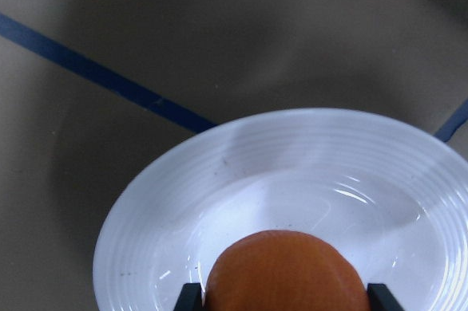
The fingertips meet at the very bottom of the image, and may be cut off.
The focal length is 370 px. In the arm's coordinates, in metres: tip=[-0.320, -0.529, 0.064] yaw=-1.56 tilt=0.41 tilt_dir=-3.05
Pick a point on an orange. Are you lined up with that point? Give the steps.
Orange: pixel (286, 297)
Where the gripper would land: (270, 216)
Gap right in the image ≈ -0.002 m
Gap up in the image ≈ 0.029 m (measured in the arm's xy plane; from this camera angle, the point appears below the landing spot)
Image right, in the arm's axes = (cos(yaw), sin(yaw)) = (cos(-1.56), sin(-1.56)) = (0.011, -1.000)
Image up, in the arm's axes = (-sin(yaw), cos(yaw)) = (1.000, 0.011)
Move = gap right × image right + gap up × image up = -0.002 × (0.011, -1.000) + 0.029 × (1.000, 0.011) = (0.029, 0.002) m
New position = tip + move = (-0.320, -0.529) + (0.029, 0.002) = (-0.291, -0.527) m
Distance to move = √(0.029² + 0.002²) = 0.029 m
Lined up (within 0.02 m)? 0.029 ≥ 0.02, so no
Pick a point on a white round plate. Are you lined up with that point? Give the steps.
White round plate: pixel (364, 182)
Where the gripper would land: (270, 216)
Gap right in the image ≈ 0.047 m
Gap up in the image ≈ 0.028 m
Image right, in the arm's axes = (cos(yaw), sin(yaw)) = (cos(-1.56), sin(-1.56)) = (0.011, -1.000)
Image up, in the arm's axes = (-sin(yaw), cos(yaw)) = (1.000, 0.011)
Move = gap right × image right + gap up × image up = 0.047 × (0.011, -1.000) + 0.028 × (1.000, 0.011) = (0.029, -0.047) m
New position = tip + move = (-0.320, -0.529) + (0.029, -0.047) = (-0.291, -0.576) m
Distance to move = √(0.029² + (-0.047)²) = 0.055 m
Lined up (within 0.02 m)? 0.055 ≥ 0.02, so no
